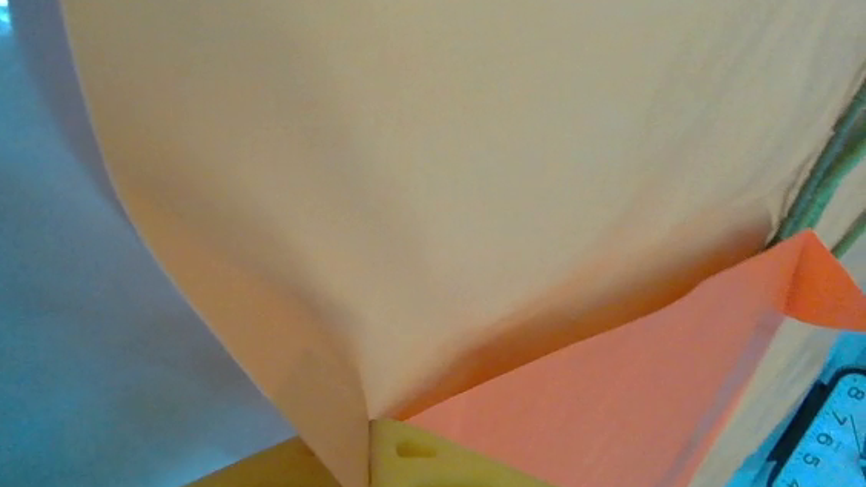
(1) I want to know the distance between the gripper fingertips and the paper at pixel (421, 88).
Solution: 0.056 meters
